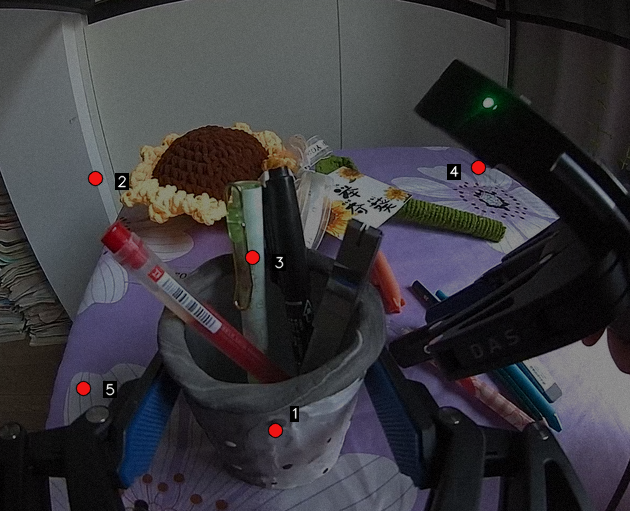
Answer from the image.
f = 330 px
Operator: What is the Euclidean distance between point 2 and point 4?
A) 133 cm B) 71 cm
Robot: B
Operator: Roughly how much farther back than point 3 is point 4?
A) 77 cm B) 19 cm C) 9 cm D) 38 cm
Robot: D
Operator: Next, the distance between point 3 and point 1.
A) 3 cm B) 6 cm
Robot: B
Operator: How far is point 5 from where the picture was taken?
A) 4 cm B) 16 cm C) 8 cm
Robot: B
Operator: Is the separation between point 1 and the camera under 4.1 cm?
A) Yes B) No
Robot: B
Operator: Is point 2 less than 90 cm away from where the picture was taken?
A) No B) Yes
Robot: B
